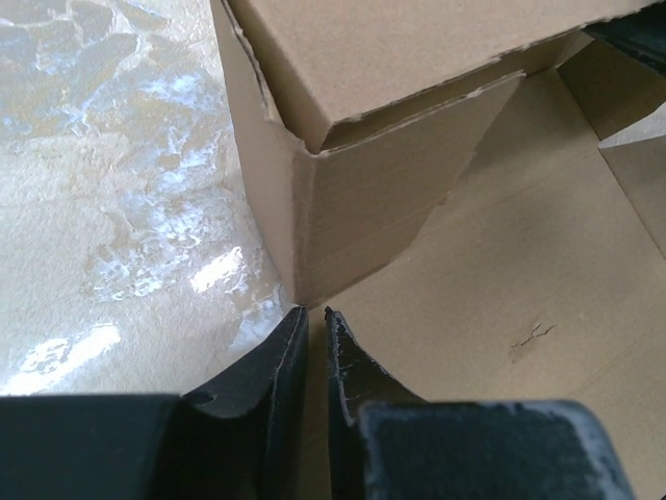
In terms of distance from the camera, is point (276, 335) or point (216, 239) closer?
point (276, 335)

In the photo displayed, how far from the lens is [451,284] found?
176 mm

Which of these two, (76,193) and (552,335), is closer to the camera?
(76,193)

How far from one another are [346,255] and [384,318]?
0.163 feet

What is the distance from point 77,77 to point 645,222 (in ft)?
0.89

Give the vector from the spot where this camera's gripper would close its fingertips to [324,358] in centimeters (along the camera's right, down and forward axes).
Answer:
(0.2, 1.6, 0.9)

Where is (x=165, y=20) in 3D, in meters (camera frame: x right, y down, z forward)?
(-0.073, -0.098, 0.169)

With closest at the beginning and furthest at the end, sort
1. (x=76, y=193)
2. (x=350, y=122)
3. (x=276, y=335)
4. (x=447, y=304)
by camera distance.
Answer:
(x=350, y=122) < (x=276, y=335) < (x=76, y=193) < (x=447, y=304)

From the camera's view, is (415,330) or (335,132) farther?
(415,330)

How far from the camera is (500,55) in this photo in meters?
0.07

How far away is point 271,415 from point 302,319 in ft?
0.21

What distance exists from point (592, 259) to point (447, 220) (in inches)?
3.07

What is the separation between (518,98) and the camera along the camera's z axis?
205 mm

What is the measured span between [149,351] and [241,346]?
0.106 ft

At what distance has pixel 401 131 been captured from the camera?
2.95 inches

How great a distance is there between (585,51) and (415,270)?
0.460 ft

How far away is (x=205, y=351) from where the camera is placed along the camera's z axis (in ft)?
0.49

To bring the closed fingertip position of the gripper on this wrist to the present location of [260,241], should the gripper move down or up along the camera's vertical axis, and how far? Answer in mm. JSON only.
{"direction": "up", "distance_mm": 29}

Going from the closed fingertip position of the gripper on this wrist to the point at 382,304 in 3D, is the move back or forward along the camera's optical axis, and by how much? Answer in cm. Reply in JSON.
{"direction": "forward", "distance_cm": 1.9}

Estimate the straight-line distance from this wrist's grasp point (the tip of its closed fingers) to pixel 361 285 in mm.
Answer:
28

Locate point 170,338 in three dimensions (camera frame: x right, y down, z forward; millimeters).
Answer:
(-62, 31, 147)

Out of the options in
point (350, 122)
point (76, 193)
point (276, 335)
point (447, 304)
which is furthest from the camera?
point (447, 304)

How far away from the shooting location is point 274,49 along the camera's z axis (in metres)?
0.07

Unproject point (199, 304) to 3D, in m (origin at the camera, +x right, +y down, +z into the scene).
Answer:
(-0.052, 0.019, 0.151)

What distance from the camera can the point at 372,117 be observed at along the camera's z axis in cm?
6.6

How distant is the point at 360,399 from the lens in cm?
7.3

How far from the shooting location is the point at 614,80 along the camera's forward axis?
192 mm
